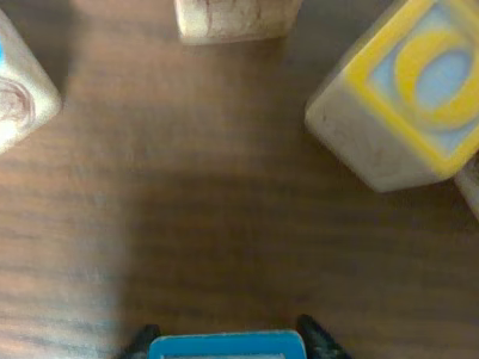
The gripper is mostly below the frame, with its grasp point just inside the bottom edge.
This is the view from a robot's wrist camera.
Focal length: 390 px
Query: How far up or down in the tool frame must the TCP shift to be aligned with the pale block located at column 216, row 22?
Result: up by 0.074 metres
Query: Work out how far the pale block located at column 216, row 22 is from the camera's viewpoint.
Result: 0.095 metres
